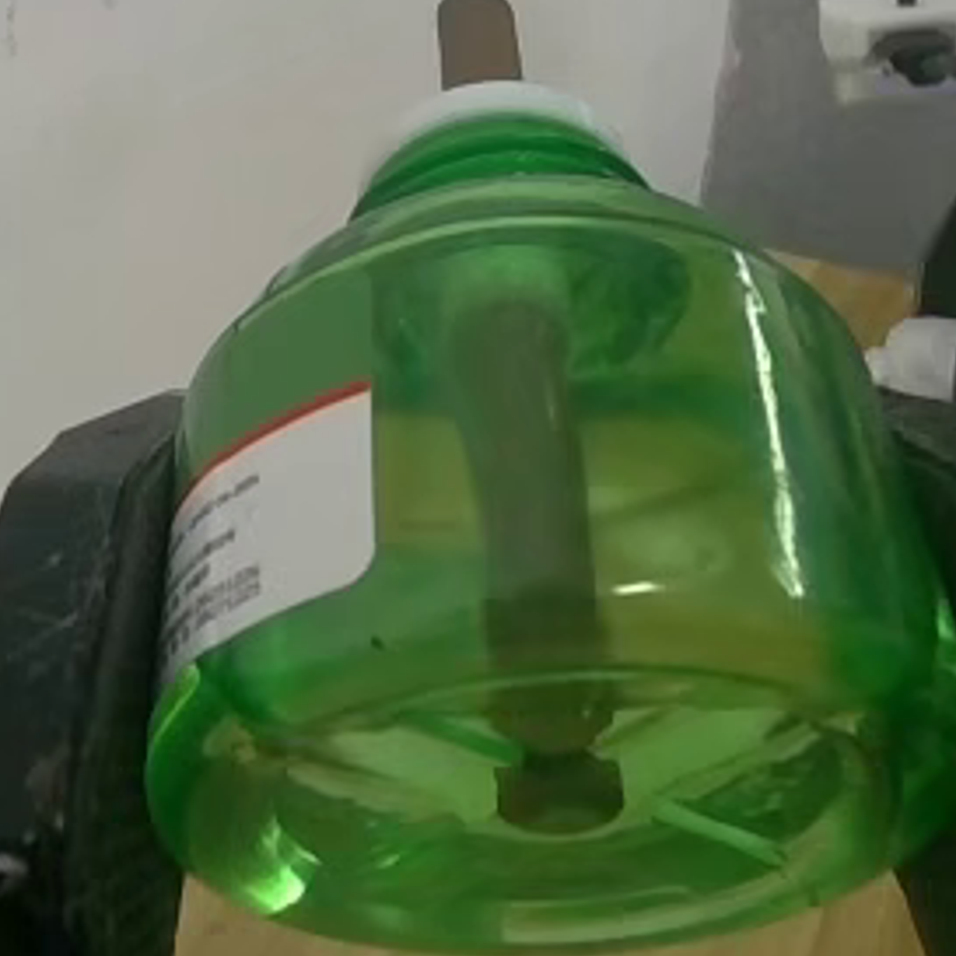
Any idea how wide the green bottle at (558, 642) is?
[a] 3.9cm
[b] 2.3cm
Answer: a
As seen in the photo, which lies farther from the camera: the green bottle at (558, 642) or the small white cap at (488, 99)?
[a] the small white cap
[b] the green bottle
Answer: a
